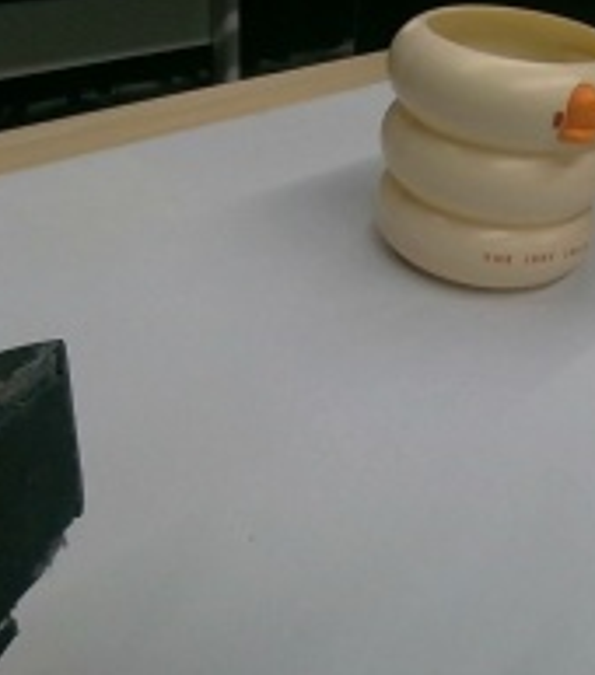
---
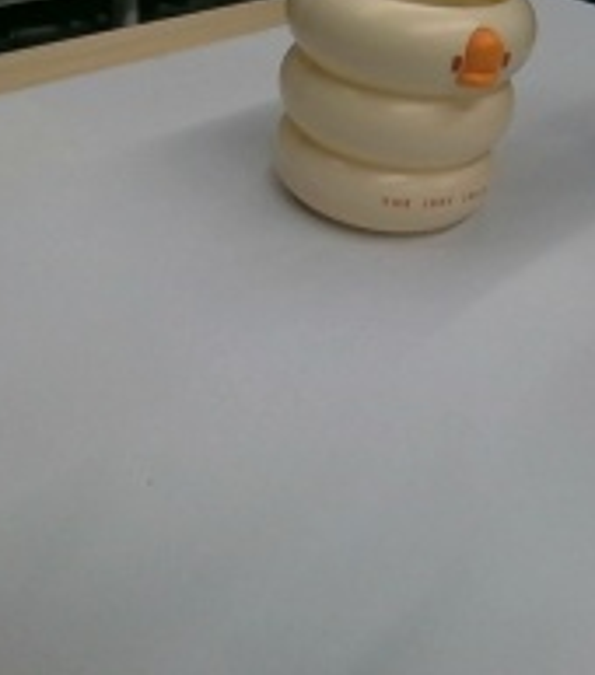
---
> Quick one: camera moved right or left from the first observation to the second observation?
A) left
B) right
B) right
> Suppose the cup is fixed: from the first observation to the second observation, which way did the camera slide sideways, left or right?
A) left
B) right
B) right
